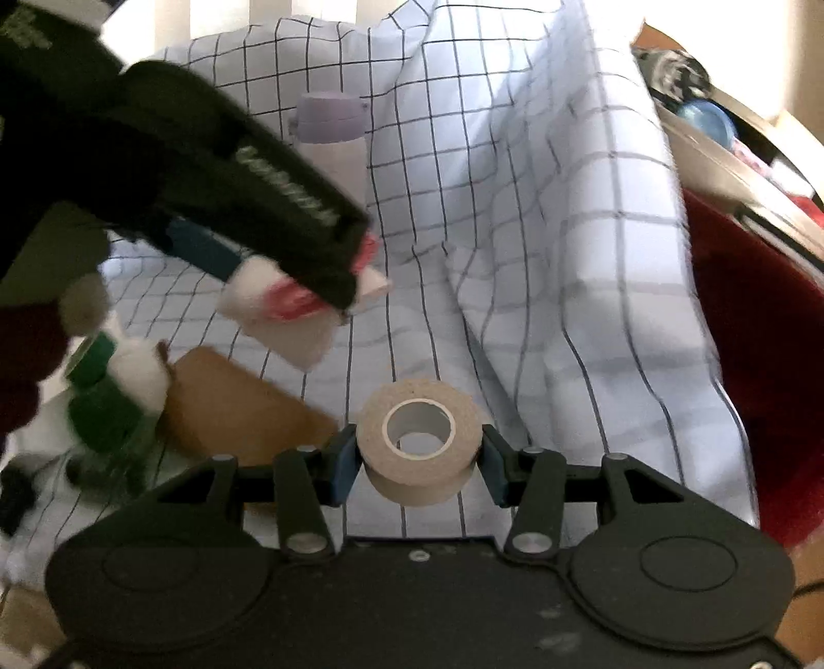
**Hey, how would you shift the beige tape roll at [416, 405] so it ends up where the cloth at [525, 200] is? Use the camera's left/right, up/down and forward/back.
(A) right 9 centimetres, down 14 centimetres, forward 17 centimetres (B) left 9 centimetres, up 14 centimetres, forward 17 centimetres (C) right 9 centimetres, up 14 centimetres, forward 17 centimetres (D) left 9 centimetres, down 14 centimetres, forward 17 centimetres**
C

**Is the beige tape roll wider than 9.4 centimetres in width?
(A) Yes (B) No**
B

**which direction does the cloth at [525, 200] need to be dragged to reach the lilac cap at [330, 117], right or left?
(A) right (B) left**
B

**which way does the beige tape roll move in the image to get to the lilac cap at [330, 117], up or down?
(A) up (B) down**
A

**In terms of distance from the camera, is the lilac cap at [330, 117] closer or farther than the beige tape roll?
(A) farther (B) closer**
A

